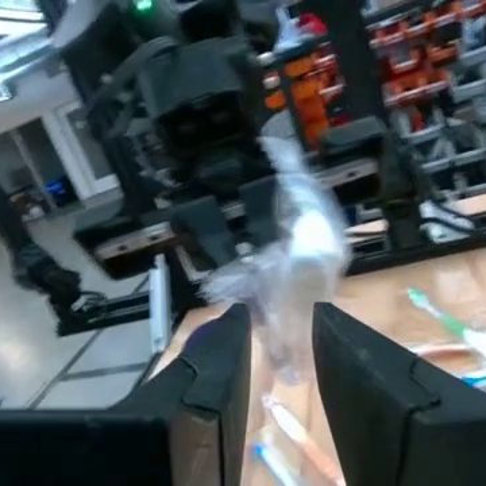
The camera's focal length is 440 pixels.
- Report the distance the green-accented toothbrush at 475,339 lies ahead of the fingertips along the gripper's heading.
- 26.5 centimetres
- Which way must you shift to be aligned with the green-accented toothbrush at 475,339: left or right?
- right
